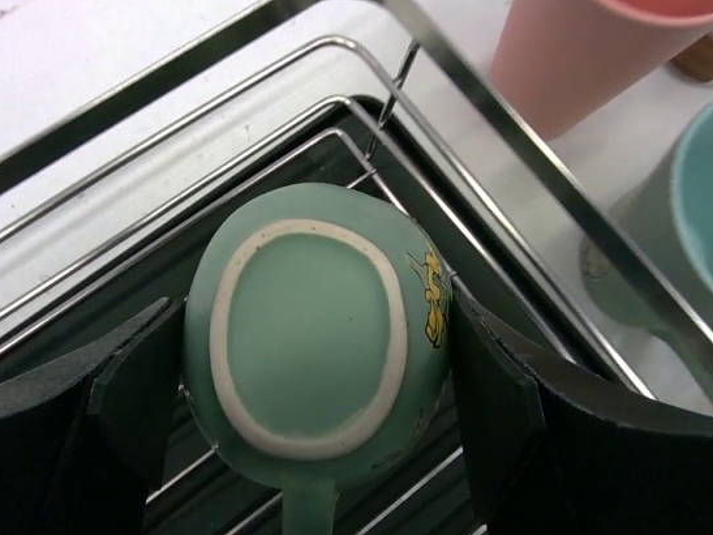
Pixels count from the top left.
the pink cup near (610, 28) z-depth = 0.19 metres
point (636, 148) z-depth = 0.31 metres
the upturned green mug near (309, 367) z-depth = 0.11 metres
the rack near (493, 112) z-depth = 0.16 metres
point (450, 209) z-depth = 0.26 metres
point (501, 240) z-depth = 0.25 metres
